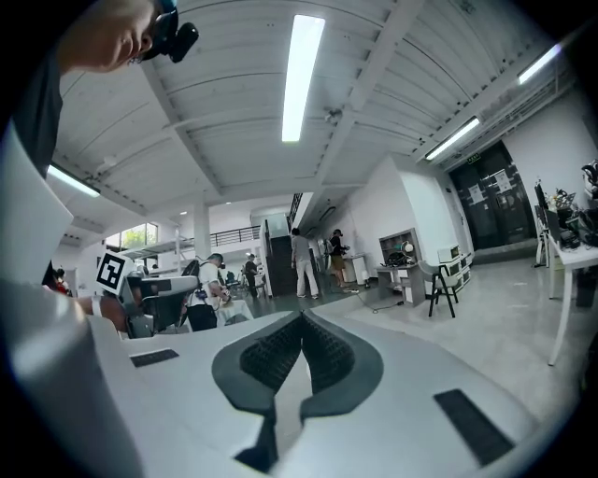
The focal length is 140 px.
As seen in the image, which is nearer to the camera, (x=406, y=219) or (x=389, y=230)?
(x=406, y=219)

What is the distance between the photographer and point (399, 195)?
250.5 centimetres

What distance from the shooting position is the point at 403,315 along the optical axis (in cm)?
195.2

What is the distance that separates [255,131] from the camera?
1.664 metres

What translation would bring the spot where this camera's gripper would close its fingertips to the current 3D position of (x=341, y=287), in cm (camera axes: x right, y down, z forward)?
(118.3, 127.4, 388.5)

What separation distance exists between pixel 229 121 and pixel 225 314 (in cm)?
272.6

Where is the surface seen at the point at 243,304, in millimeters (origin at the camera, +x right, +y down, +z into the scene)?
(-977, 1060, 2185)

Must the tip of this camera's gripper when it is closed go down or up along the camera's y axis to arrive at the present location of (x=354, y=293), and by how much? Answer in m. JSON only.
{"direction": "down", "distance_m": 1.149}

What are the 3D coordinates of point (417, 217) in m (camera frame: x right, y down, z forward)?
(2.197, -0.475, 2.246)

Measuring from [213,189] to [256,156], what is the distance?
3.659 ft

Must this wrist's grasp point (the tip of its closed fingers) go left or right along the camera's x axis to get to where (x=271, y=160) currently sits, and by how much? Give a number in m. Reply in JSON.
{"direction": "left", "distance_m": 0.536}

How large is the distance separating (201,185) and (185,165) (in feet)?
2.154

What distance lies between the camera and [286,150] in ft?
7.159

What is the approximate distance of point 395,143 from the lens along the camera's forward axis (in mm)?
2233

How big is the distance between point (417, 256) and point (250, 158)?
3.473 m

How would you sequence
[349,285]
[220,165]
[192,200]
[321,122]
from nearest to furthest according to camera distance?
[321,122]
[220,165]
[192,200]
[349,285]

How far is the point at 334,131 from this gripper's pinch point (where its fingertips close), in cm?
257.0

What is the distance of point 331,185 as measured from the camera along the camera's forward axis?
3.189 metres

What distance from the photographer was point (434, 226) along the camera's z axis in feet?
7.553

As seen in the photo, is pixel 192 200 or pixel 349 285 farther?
pixel 349 285

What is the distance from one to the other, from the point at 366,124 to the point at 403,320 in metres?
3.199

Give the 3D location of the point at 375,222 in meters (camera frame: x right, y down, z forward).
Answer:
(1.899, -0.500, 3.411)

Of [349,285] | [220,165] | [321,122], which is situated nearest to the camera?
[321,122]

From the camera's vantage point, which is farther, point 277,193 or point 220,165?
point 277,193

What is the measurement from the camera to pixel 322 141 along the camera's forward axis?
6.851 feet

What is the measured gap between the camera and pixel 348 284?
4.132 metres

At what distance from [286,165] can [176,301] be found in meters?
2.855
